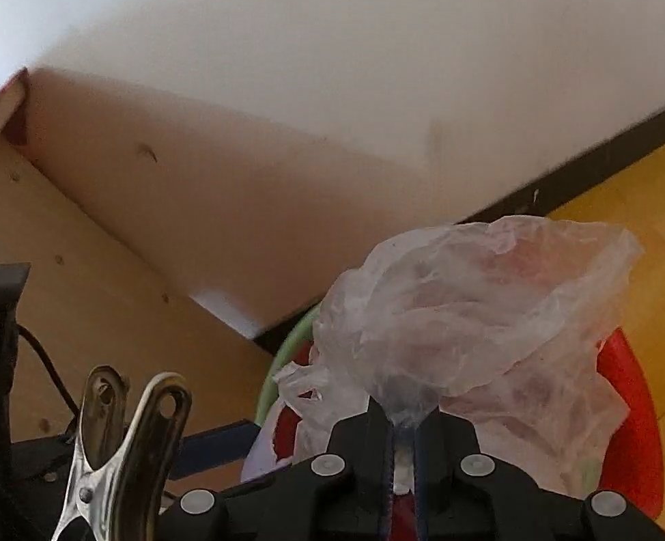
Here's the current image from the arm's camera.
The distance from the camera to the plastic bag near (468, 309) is 13.6 centimetres.
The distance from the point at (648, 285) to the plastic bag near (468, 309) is 79.4 centimetres.
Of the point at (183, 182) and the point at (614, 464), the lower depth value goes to the point at (614, 464).
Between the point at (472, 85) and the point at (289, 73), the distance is 26.5 centimetres.
